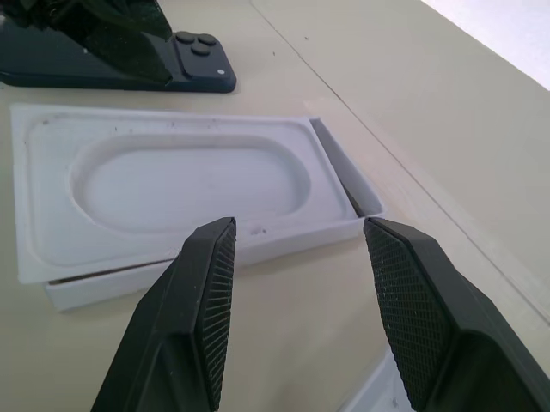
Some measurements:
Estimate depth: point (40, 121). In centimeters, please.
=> 16.6 cm.
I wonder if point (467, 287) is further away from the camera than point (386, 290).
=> No
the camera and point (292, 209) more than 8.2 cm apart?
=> Yes
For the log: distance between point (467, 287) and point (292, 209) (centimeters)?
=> Best guess: 14.4 cm.
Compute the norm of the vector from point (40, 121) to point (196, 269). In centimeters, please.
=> I'd say 14.8 cm.
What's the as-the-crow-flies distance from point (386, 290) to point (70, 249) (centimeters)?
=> Around 11.8 cm.
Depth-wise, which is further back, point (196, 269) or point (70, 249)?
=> My answer is point (70, 249).
